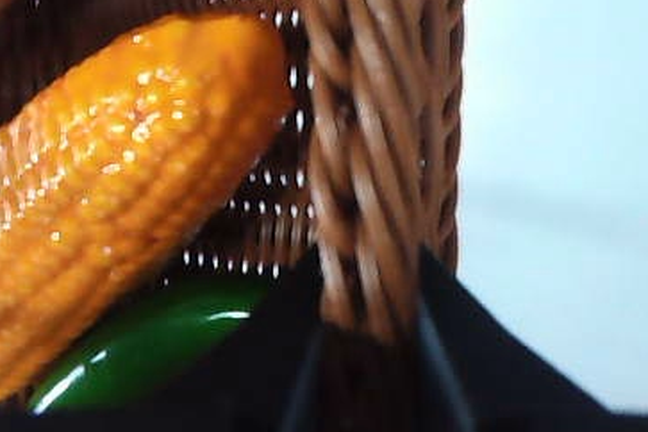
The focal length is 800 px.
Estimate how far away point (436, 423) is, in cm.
9.8
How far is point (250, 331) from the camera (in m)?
0.10
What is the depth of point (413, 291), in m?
0.11
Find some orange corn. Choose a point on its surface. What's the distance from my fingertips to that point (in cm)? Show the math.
Where the fingertips would meet: pixel (367, 256), depth ≈ 13.4 cm
Orange corn: pixel (86, 191), depth ≈ 14.7 cm
Ahead = object depth − fingertip depth = 14.7 − 13.4 = 1.3 cm
Right of the fingertips ≈ -5.1 cm
Down from the fingertips ≈ -0.9 cm
Straight-line distance = √(ahead² + right² + down²) = √(1.3² + (-5.1)² + (-0.9)²) = 5.3 cm
